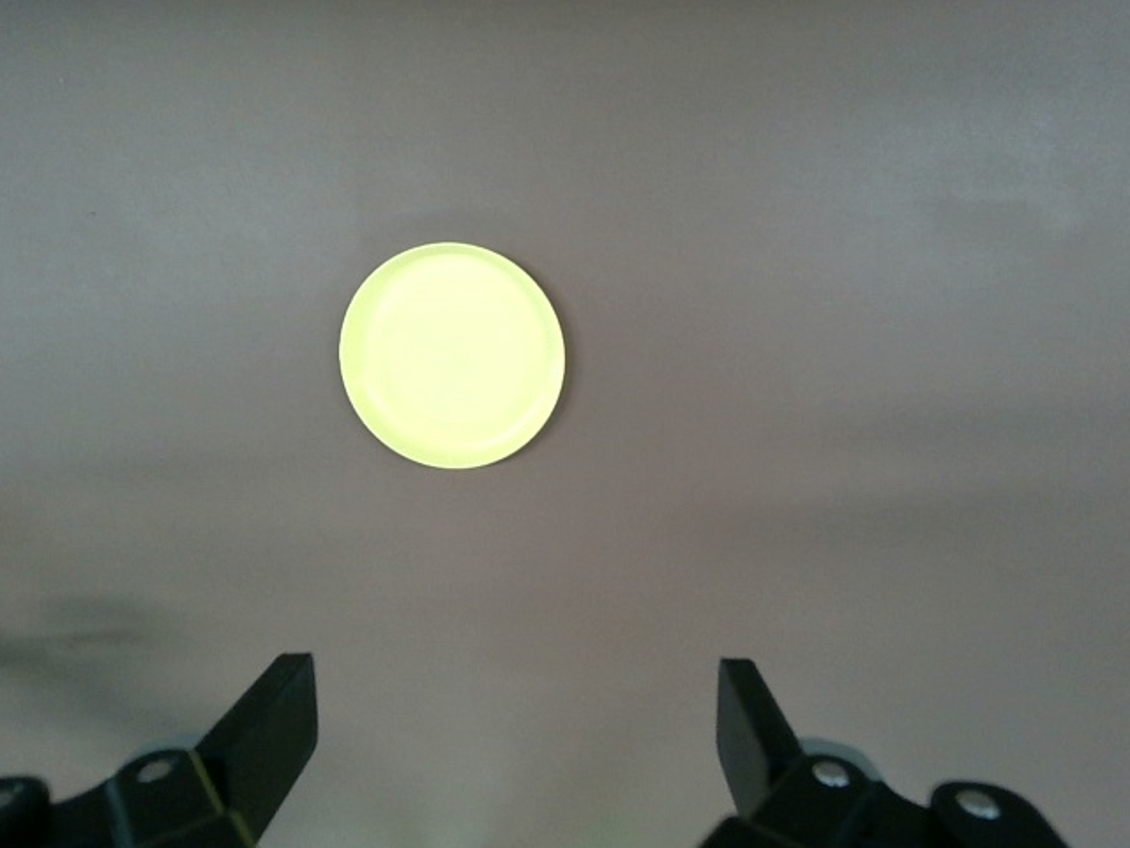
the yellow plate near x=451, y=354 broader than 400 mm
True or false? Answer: False
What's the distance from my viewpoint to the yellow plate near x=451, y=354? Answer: The depth is 573 mm.
